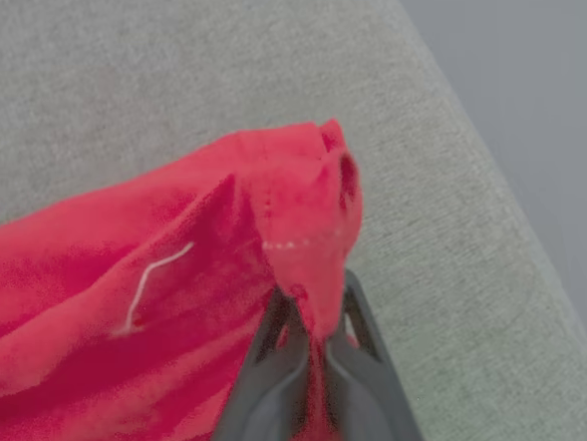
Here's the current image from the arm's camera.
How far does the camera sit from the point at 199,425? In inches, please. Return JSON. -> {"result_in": 6.4}
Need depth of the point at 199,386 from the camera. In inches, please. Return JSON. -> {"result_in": 6.5}
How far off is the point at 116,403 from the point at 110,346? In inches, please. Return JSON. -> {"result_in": 0.7}
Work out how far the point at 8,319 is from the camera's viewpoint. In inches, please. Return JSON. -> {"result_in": 6.7}
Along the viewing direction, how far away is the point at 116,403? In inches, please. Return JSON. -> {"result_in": 6.4}
